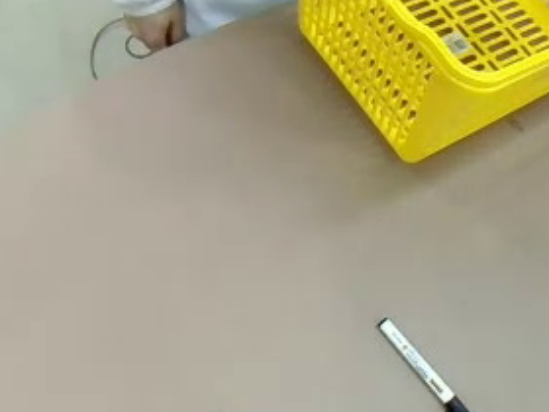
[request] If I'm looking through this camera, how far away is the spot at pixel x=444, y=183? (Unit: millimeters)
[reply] 656 mm
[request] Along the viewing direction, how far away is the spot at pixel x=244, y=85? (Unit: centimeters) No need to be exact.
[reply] 67 cm
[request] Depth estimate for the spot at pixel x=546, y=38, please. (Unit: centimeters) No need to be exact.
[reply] 76 cm
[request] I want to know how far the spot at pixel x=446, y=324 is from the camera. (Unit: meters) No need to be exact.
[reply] 0.59 m
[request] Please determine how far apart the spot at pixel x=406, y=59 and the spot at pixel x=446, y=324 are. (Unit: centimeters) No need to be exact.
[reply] 23 cm
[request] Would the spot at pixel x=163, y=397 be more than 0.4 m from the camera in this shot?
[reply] yes
